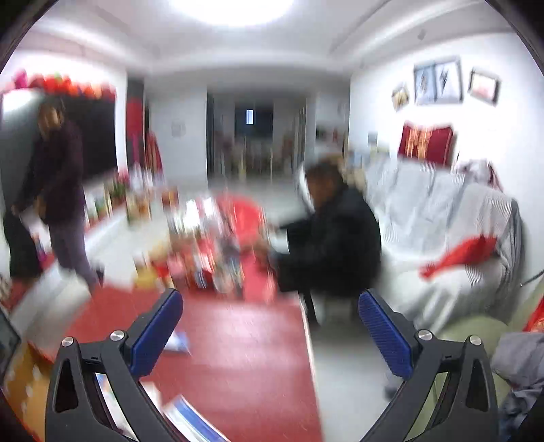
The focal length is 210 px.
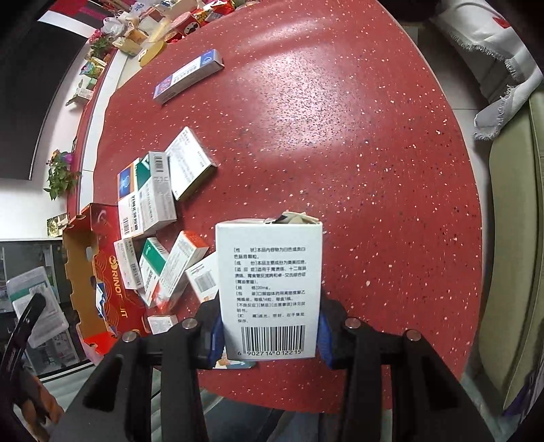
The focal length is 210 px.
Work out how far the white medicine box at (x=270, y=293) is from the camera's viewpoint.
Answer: 3.4 inches.
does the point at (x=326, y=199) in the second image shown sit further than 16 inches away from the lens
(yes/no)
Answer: No.
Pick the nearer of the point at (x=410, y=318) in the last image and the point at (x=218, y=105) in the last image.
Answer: The point at (x=410, y=318) in the last image.
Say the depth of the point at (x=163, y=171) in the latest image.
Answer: 10.1 inches.
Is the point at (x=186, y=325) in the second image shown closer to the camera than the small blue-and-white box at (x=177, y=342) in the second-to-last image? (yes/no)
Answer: Yes.
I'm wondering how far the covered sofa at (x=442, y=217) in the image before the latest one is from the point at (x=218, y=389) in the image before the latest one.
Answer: 63.3 inches.
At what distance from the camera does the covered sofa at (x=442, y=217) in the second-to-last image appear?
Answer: 44.4 inches.
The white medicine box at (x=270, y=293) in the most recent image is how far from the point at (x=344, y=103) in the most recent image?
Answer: 8.8 inches.
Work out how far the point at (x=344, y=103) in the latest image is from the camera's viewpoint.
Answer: 7.9 inches.
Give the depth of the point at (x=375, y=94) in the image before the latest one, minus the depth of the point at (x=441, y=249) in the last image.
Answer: 88.5 inches.
